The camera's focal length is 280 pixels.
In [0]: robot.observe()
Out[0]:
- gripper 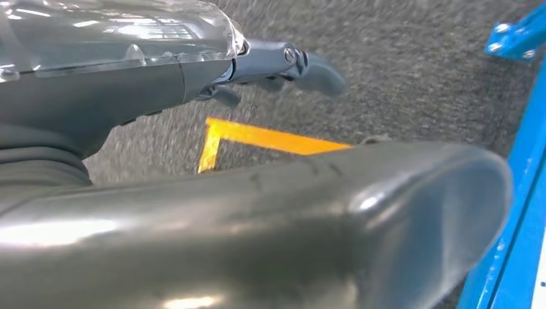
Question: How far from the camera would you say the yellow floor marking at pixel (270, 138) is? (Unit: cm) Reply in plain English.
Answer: From where the picture was taken, the yellow floor marking at pixel (270, 138) is about 29.4 cm away.

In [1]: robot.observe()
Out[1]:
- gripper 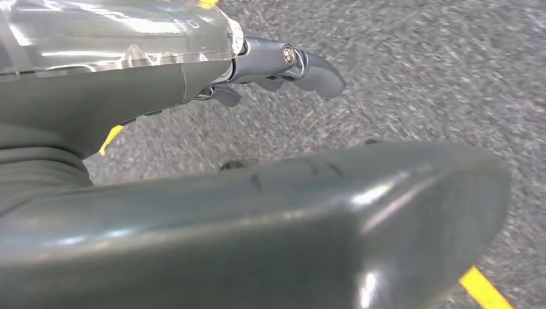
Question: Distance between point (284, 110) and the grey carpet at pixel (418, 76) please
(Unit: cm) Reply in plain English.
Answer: The distance of point (284, 110) from the grey carpet at pixel (418, 76) is about 12.5 cm.

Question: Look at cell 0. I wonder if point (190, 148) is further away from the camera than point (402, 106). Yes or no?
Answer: yes

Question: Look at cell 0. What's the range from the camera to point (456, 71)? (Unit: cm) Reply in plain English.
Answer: The distance from the camera to point (456, 71) is 24.4 cm.

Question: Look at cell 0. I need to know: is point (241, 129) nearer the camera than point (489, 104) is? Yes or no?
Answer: no

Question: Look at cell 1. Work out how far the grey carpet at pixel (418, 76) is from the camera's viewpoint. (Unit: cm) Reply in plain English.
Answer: The grey carpet at pixel (418, 76) lies at roughly 24.1 cm from the camera.

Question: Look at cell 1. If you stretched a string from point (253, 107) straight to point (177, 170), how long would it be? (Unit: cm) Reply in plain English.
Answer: The vector from point (253, 107) to point (177, 170) has a length of 12.4 cm.

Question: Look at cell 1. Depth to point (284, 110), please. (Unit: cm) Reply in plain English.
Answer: From the lens, point (284, 110) is about 28.3 cm away.

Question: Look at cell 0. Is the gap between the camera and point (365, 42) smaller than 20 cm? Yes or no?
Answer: no

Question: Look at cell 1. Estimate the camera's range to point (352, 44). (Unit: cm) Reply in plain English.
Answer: Looking through the camera, point (352, 44) is about 25.6 cm away.

